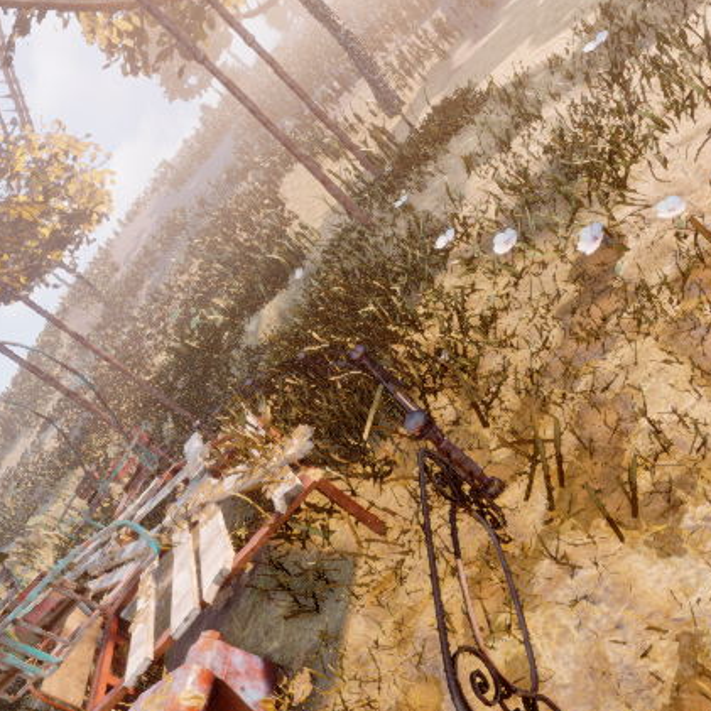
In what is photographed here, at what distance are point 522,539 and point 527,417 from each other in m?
1.02

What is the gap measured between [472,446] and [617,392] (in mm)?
1220

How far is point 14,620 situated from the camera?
2.98 meters

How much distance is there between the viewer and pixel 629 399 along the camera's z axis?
9.79 ft

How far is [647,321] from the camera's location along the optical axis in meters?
3.23

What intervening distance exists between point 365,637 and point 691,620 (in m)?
2.11

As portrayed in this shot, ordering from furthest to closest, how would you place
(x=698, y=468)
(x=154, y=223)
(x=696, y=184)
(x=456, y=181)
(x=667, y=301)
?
(x=154, y=223)
(x=456, y=181)
(x=696, y=184)
(x=667, y=301)
(x=698, y=468)

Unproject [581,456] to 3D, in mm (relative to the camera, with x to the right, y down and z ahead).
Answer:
(1308, 588, 2990)

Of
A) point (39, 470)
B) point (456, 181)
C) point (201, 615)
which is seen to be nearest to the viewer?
point (201, 615)

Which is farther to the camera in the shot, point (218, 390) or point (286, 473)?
point (218, 390)

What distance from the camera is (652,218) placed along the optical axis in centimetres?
405

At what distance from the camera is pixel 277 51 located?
70987mm

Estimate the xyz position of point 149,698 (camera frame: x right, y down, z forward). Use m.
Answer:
(-1.31, 2.21, 3.45)

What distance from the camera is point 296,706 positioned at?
350cm

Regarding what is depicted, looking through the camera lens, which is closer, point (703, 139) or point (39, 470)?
point (703, 139)

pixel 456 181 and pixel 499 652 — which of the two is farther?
pixel 456 181

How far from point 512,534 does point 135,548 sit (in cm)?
550

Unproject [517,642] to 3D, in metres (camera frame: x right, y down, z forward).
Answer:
(0.79, 1.39, 2.48)

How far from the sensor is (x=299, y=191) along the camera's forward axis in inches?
1012

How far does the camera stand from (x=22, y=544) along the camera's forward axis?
74.6 ft

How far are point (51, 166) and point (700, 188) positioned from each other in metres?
34.9

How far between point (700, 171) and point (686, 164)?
5.8 inches

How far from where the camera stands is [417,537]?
3.77 meters
